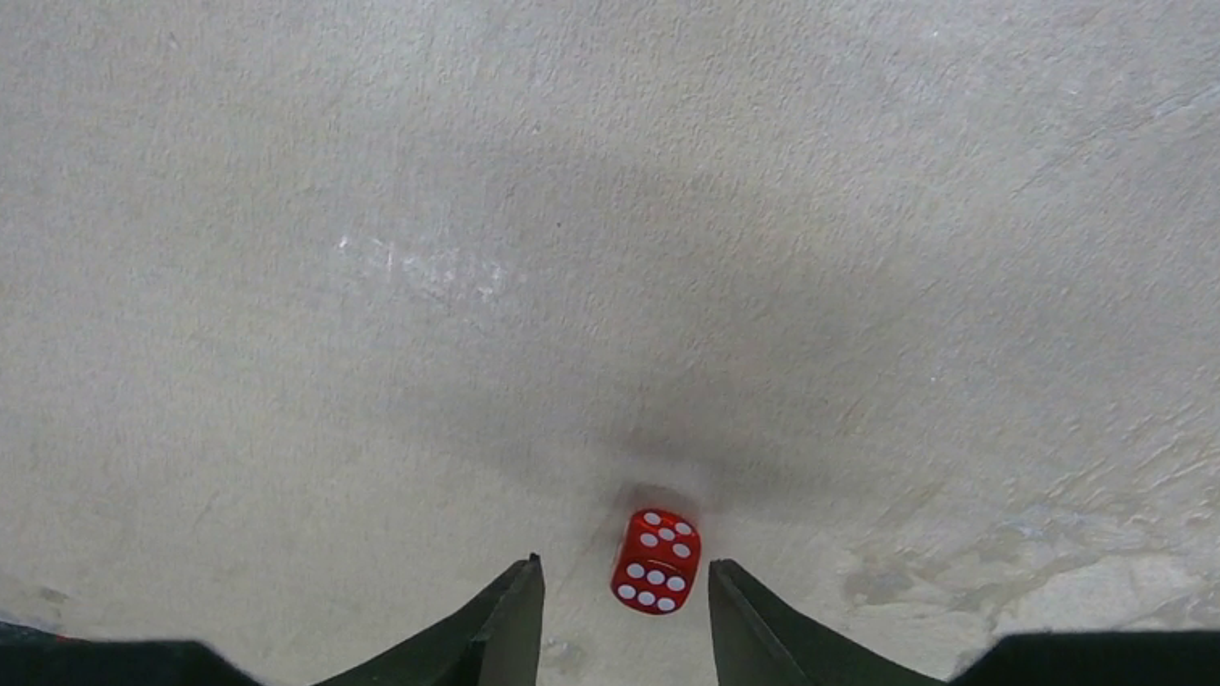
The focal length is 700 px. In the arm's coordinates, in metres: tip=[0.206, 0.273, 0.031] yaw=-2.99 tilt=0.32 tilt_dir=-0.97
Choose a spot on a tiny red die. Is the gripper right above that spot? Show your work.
Tiny red die: pixel (660, 549)
Spot straight below the gripper: (636, 517)
Error right in the image ≈ 0.006 m
Error up in the image ≈ -0.005 m
Image right, in the arm's axes = (cos(yaw), sin(yaw)) = (cos(-2.99), sin(-2.99)) = (-0.989, -0.151)
Image up, in the arm's axes = (-sin(yaw), cos(yaw)) = (0.151, -0.989)
Move = error right · image right + error up · image up = 0.006 · (-0.989, -0.151) + (-0.005) · (0.151, -0.989) = (-0.007, 0.004) m
New position = tip + move = (0.206, 0.273) + (-0.007, 0.004) = (0.199, 0.277) m
Length of the move = √((-0.007)² + 0.004²) = 0.008 m
Lined up (within 0.02 m)? 0.008 < 0.02, so yes
